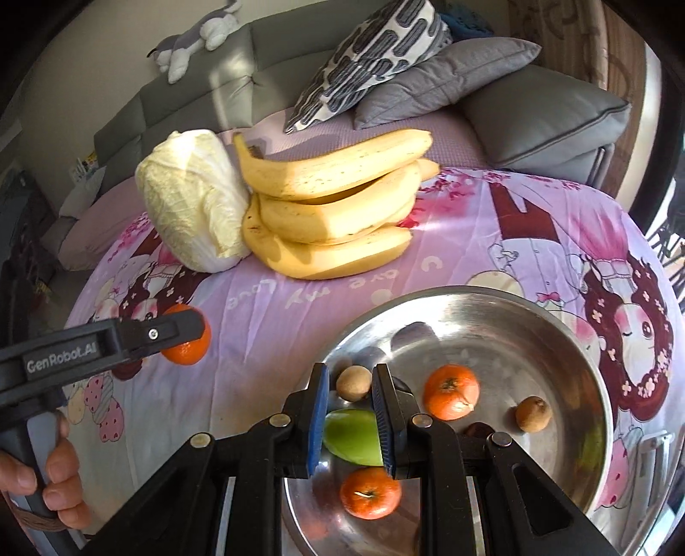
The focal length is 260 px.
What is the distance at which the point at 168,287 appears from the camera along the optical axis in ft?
0.99

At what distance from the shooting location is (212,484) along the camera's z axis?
0.180ft

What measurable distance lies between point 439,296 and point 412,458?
0.13 m

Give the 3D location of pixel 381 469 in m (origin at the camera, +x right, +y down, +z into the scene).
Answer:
(0.021, 0.105, 0.139)

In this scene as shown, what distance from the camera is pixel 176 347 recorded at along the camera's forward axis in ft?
0.45

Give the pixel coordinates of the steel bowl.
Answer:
(573, 359)

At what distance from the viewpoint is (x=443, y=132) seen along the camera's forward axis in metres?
0.39

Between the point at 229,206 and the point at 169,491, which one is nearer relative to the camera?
the point at 169,491

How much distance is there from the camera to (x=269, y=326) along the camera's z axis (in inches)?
9.26

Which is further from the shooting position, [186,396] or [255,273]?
[255,273]

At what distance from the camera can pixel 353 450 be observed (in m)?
0.14

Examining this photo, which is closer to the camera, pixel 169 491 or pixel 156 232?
pixel 169 491

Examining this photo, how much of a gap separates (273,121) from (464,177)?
61.6 centimetres

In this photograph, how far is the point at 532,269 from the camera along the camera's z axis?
0.689ft

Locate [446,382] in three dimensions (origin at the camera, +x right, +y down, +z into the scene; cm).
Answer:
(6.1, 5.0, 14.9)

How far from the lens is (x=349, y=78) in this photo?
0.35 m

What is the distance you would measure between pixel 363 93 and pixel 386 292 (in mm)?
440

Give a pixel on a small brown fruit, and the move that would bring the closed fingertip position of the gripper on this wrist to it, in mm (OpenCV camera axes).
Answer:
[353, 382], offset (2, 4, -3)

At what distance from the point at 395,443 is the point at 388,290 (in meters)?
0.17
